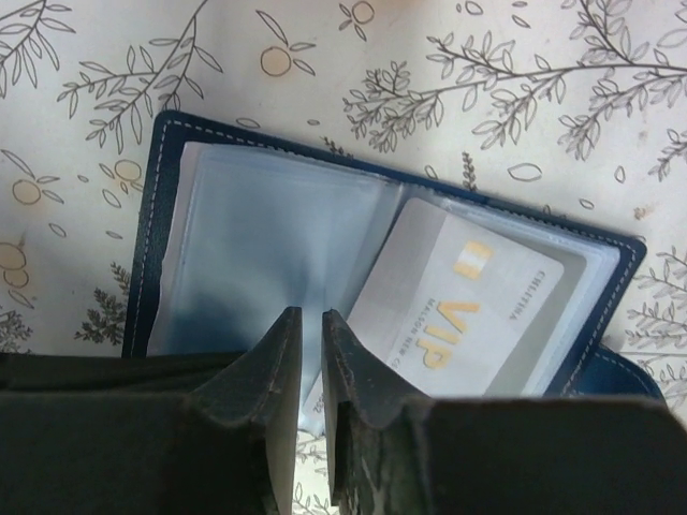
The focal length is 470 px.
The gap between the jaw tips and the card holder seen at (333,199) is about 4 cm.
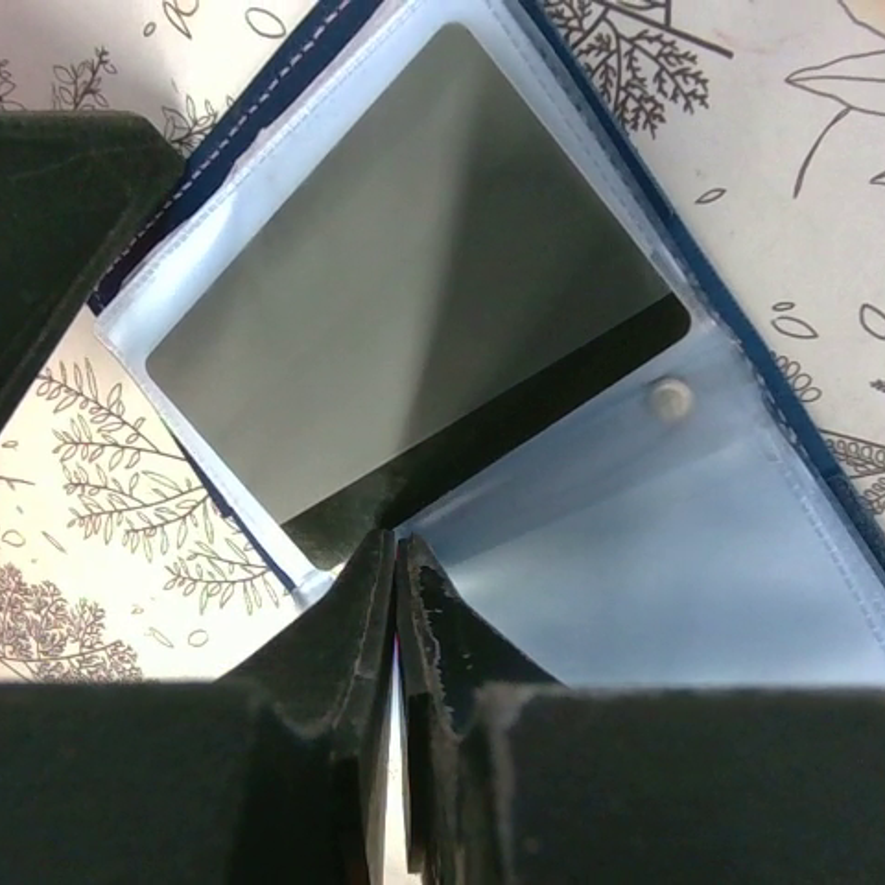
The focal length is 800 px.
The gap between the jaw tips and the card holder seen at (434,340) is about 4 cm.
